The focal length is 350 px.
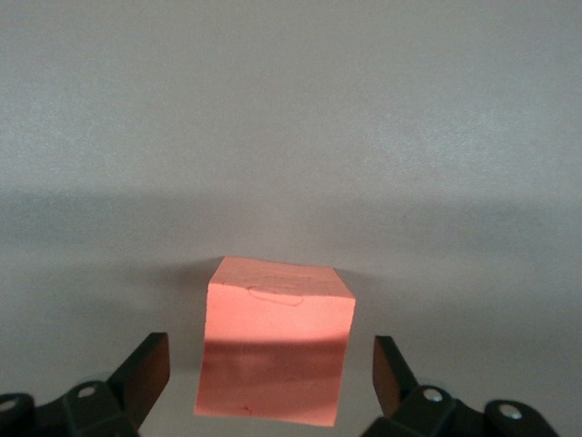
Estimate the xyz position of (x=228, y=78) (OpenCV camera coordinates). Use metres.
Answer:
(-0.035, -0.077, 0.189)

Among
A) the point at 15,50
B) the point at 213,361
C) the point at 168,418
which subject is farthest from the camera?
the point at 168,418

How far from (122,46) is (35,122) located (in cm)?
6.1

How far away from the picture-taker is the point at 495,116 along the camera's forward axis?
7.82 inches

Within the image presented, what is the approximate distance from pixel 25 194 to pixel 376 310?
206 mm

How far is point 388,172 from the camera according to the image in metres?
0.199

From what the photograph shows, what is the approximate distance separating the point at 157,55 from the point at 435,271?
19.6 cm

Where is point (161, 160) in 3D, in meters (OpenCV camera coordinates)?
(-0.072, -0.034, 0.191)

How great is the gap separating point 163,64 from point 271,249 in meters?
0.115

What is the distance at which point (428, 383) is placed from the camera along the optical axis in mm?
213

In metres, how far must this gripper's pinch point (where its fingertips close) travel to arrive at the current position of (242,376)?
0.021

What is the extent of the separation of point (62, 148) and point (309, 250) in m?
0.145

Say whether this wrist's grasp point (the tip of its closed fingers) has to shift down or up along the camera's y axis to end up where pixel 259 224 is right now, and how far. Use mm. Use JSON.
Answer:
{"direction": "up", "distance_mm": 61}

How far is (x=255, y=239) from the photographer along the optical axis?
19.9 centimetres

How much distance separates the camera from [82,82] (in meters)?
0.185

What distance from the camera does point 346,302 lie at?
0.147 metres

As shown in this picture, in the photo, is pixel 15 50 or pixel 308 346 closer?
pixel 308 346

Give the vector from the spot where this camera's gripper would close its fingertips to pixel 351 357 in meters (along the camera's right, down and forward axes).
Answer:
(0.045, 0.018, 0.045)

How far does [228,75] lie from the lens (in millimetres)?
189

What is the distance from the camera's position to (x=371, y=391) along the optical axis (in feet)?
0.697

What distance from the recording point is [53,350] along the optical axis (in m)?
0.199

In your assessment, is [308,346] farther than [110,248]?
No

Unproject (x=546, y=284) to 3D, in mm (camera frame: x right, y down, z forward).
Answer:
(153, 38, 212)

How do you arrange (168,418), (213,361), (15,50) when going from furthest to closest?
(168,418)
(15,50)
(213,361)

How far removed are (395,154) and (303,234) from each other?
0.068m

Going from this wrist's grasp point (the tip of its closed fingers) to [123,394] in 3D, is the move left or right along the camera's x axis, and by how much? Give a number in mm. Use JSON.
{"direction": "left", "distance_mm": 46}

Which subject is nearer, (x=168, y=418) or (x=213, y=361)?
(x=213, y=361)
